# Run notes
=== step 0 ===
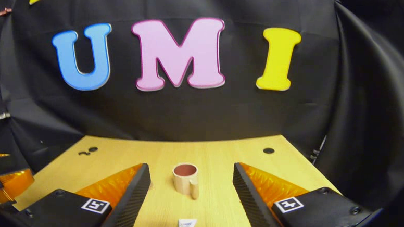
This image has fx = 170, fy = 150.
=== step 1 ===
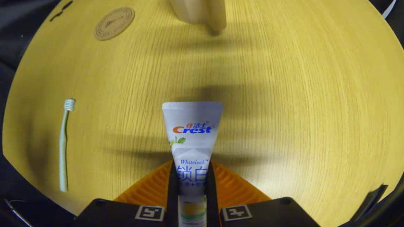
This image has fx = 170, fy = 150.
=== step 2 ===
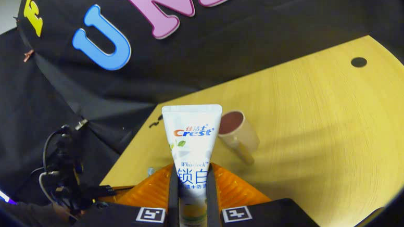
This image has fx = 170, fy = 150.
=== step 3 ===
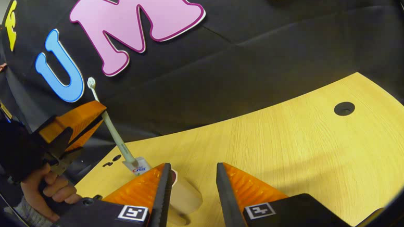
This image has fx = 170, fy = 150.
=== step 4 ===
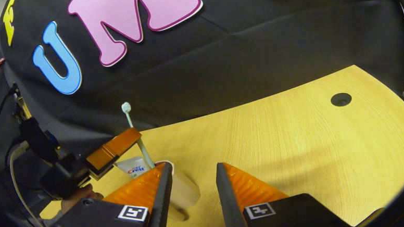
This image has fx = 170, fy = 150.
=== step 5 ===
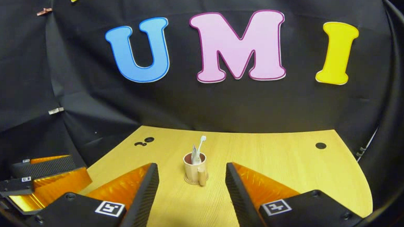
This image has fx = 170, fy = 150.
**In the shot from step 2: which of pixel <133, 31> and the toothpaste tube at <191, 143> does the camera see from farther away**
Pixel <133, 31>.

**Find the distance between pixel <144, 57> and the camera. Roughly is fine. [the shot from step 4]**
41 cm.

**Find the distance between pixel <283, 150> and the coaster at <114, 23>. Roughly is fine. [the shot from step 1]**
35 cm.

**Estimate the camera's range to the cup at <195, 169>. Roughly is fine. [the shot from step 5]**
52 cm.

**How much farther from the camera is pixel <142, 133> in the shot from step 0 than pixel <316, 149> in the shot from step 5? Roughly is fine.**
18 cm.

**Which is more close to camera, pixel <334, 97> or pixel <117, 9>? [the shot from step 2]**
Pixel <334, 97>.

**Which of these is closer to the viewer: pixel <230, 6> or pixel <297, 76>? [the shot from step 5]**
Pixel <230, 6>.

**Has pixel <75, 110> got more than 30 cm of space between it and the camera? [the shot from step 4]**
Yes.

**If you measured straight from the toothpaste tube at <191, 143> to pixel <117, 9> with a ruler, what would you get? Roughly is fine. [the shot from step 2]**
59 cm.

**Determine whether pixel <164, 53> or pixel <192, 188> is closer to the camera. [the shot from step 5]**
Pixel <192, 188>.

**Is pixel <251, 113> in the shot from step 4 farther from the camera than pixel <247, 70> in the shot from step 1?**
Yes.

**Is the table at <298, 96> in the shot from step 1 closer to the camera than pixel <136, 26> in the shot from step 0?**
Yes.

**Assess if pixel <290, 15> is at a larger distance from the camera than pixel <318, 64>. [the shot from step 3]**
No.

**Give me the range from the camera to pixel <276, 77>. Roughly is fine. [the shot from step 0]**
66 cm.

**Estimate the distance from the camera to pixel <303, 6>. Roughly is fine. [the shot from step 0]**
50 cm.

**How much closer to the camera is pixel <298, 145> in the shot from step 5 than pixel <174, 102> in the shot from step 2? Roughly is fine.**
21 cm.

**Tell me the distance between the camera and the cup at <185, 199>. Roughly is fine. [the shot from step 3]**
26 cm.

